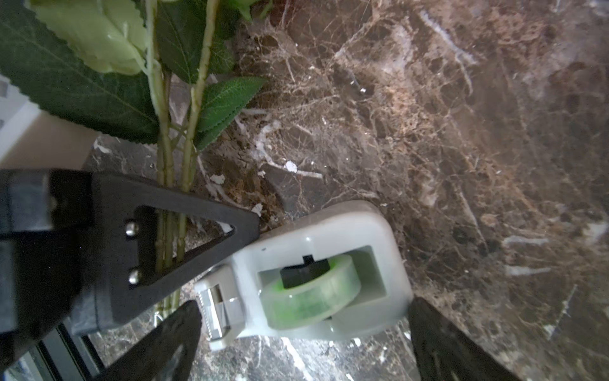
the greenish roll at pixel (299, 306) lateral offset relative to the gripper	Left by 0.1 inches.
